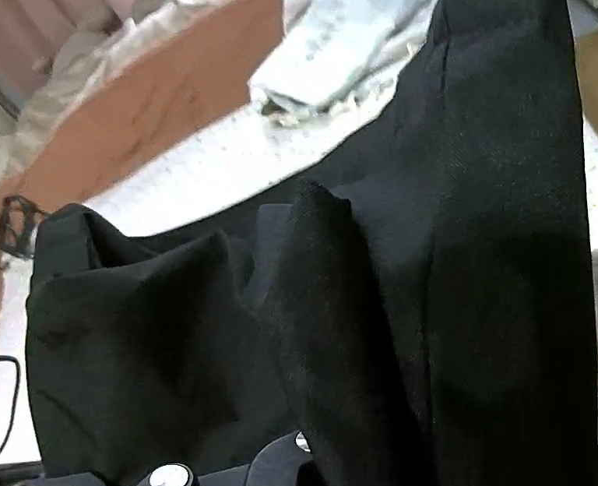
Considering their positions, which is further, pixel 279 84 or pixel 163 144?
pixel 163 144

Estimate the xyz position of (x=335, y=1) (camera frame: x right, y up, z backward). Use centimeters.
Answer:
(4.5, 41.3, -75.7)

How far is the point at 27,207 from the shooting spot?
1124mm

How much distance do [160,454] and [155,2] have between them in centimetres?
134.4

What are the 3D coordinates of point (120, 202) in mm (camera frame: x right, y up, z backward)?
(-374, 78, -948)

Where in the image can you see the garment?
[482, 270]

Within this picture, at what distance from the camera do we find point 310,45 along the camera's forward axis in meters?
0.734

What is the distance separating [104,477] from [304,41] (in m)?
0.714

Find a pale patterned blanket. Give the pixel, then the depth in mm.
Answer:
[339, 37], 707 mm

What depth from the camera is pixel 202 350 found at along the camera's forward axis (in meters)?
0.197

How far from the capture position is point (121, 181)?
102.5 cm

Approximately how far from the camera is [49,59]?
1.740 meters

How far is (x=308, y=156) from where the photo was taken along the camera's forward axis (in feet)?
2.087

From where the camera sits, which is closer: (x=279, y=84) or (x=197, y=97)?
(x=279, y=84)

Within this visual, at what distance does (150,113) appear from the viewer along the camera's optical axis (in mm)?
1002

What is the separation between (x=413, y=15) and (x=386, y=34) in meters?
0.059

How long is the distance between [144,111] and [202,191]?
0.372m

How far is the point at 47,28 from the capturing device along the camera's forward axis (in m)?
1.650
